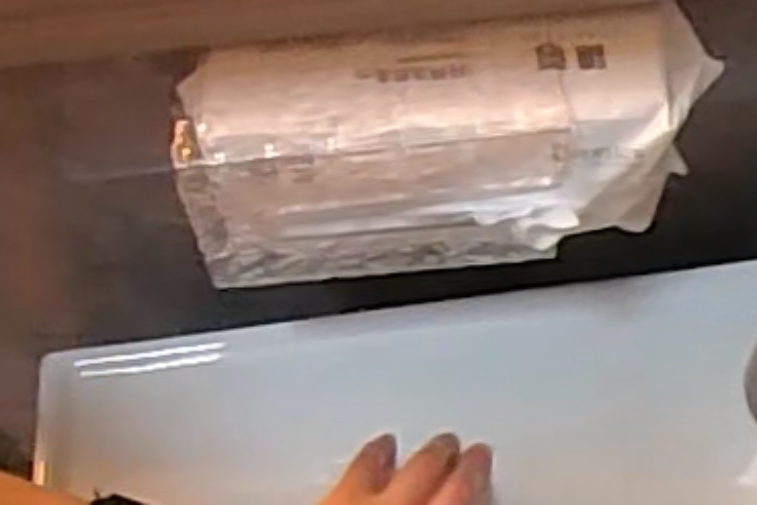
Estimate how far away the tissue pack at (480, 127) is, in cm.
55.8
